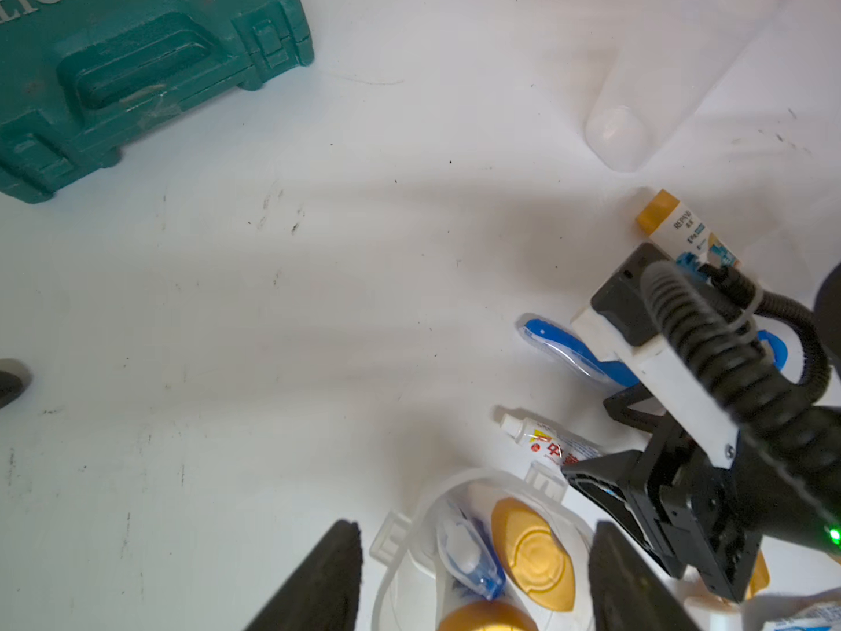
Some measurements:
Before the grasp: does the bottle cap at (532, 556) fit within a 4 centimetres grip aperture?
Yes
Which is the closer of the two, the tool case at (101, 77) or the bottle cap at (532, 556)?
bottle cap
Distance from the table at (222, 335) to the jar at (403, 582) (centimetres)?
19.5
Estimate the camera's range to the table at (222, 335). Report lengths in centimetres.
26.7
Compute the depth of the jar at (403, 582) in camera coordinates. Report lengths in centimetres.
24.3
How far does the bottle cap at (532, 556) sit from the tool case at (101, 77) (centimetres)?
38.9
